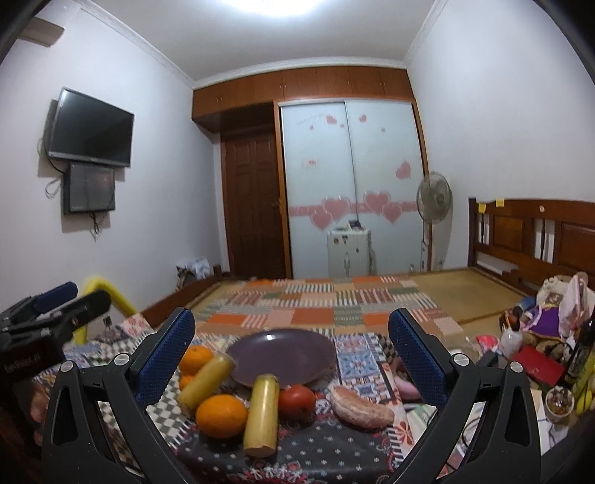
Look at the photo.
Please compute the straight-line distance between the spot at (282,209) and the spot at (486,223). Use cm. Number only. 182
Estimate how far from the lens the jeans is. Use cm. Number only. jeans not visible
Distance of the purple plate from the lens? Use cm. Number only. 38
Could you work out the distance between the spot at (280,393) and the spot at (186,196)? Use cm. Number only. 239
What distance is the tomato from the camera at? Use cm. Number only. 23
